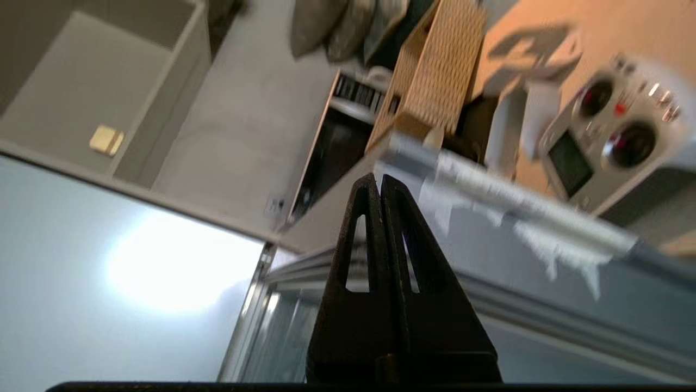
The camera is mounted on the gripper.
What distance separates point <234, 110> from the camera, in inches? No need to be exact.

62 in, roughly.

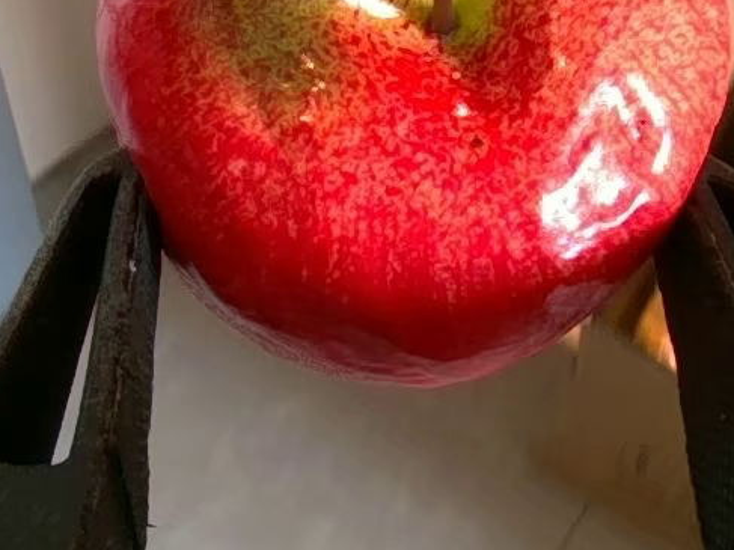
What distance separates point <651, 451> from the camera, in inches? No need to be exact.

37 in, roughly.

